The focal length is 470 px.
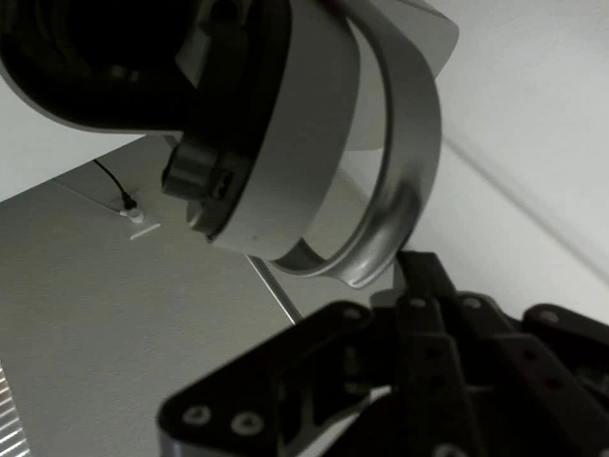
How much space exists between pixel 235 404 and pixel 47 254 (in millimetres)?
1078

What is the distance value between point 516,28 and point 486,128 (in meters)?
0.144

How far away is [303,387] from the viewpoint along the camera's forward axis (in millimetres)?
101

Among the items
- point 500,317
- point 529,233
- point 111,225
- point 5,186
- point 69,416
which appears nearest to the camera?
point 500,317

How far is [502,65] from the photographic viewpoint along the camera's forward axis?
539 mm

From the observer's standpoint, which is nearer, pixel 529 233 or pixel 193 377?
pixel 529 233

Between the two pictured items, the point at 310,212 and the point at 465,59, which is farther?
the point at 465,59

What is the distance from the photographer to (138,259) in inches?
40.45

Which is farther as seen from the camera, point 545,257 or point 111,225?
point 111,225

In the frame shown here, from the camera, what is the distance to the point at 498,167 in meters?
0.632

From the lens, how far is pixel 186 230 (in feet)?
3.473

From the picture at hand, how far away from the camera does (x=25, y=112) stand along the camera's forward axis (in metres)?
0.525

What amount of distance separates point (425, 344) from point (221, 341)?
2.985ft

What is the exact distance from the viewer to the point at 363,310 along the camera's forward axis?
0.399ft

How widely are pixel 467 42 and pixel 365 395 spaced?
55.9 centimetres

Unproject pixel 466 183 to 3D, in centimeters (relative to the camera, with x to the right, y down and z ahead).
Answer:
(25.4, -7.1, 71.4)

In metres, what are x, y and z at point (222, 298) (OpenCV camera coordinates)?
(-0.171, 0.147, 1.000)

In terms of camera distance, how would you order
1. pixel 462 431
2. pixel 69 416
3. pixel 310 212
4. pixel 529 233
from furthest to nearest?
1. pixel 69 416
2. pixel 529 233
3. pixel 310 212
4. pixel 462 431

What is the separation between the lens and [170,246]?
41.04 inches

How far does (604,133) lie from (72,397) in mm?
973

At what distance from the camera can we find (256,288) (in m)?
1.011

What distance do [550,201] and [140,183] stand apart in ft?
2.842

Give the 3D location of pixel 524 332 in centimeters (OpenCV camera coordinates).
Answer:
(5.6, 2.6, 11.4)
